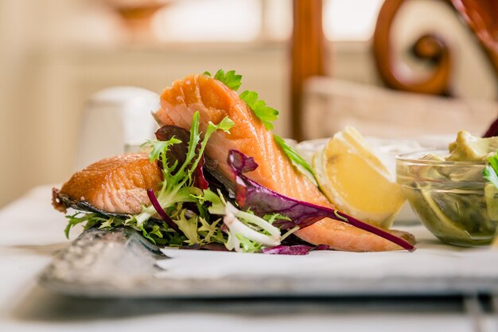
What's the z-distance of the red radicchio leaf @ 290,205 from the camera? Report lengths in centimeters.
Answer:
50.5
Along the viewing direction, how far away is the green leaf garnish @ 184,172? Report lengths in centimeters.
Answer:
51.0
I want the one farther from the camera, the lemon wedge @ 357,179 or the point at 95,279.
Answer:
lemon wedge @ 357,179
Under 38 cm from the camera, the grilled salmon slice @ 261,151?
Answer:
Nope.
